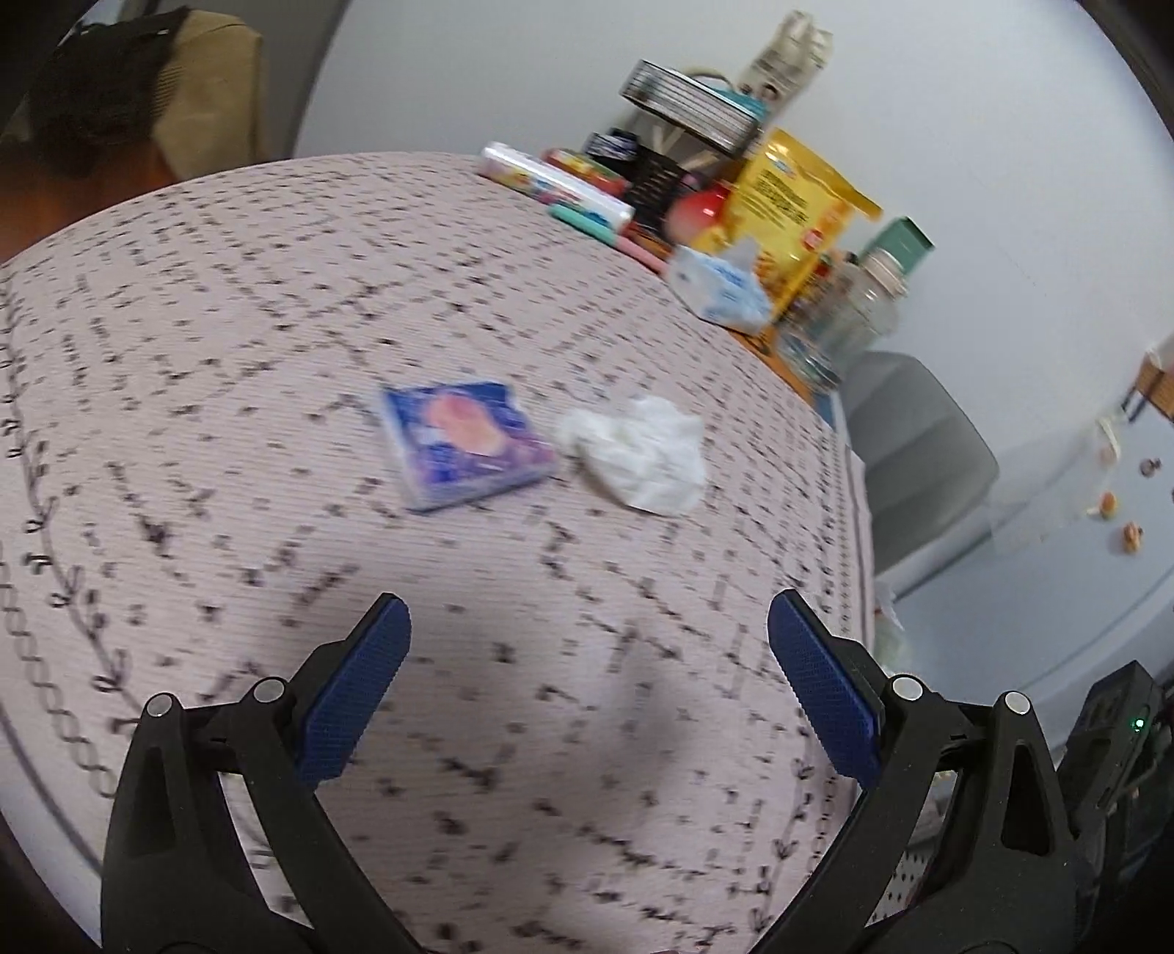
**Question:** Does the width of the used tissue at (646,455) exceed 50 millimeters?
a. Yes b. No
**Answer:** a. Yes

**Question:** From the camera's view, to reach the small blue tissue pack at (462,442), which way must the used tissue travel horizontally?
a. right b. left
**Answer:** b. left

